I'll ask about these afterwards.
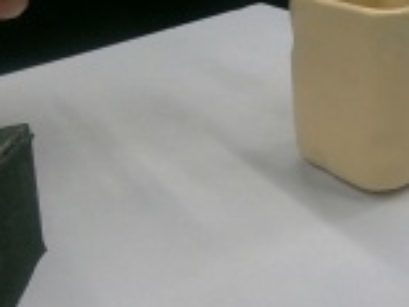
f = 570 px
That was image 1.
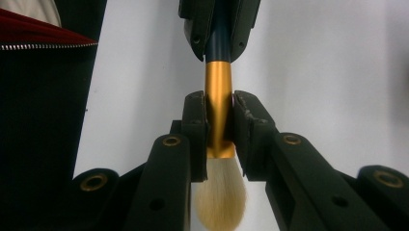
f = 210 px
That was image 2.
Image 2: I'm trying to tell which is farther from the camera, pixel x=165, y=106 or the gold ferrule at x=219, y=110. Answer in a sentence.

Pixel x=165, y=106, it's more distant.

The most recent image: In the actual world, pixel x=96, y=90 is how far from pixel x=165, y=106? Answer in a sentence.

That's roughly 6.9 centimeters.

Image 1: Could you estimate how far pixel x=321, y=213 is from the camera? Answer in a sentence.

Pixel x=321, y=213 sits about 32.4 centimeters away.

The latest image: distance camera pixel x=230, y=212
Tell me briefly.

Looks like 9.1 centimeters.

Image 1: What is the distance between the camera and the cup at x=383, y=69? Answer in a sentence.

Its depth is about 28.9 centimeters.

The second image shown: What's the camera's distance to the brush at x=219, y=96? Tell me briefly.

9.4 centimeters.

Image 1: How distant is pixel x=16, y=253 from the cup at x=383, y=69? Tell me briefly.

Approximately 23.8 centimeters.

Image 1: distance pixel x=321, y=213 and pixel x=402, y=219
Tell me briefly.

~4.4 centimeters

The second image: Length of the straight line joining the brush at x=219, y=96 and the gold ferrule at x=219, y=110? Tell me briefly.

About 0.6 centimeters.

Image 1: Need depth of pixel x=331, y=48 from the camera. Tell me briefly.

About 30.7 centimeters from the camera.

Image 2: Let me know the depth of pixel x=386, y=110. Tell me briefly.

About 17.4 centimeters.

